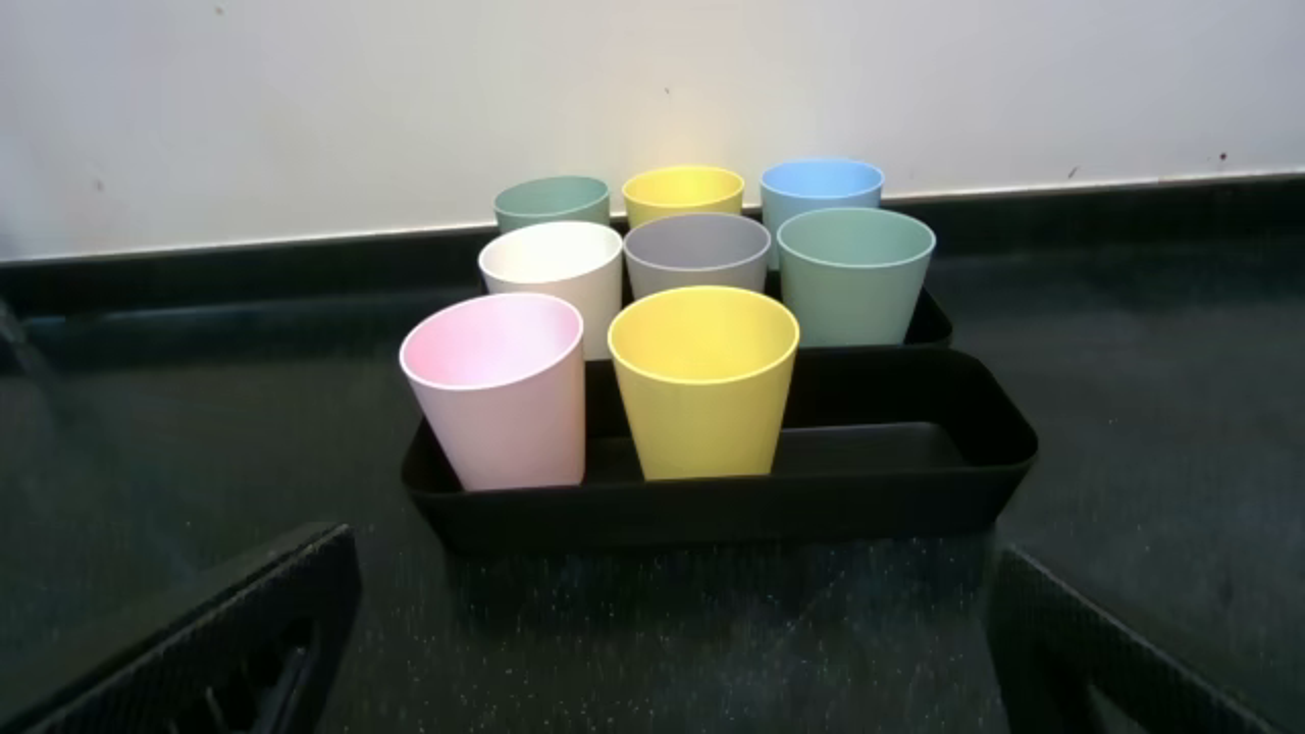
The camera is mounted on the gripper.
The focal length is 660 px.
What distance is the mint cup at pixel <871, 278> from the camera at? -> The camera is 13 inches from the mint cup at pixel <871, 278>.
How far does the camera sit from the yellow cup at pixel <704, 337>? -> About 12 inches from the camera.
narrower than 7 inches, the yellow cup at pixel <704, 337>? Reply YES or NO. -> YES
